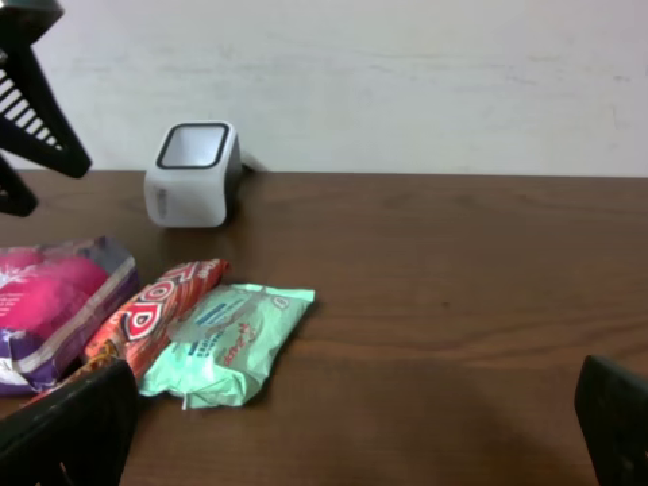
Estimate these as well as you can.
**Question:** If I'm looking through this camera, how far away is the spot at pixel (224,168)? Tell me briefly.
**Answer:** Looks like 47.4 cm.

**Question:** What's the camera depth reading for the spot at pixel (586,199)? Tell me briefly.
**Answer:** Maybe 50.8 cm.

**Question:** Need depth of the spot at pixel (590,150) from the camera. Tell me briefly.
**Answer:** 54.3 cm, roughly.

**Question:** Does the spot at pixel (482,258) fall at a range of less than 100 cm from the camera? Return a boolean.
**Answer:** true

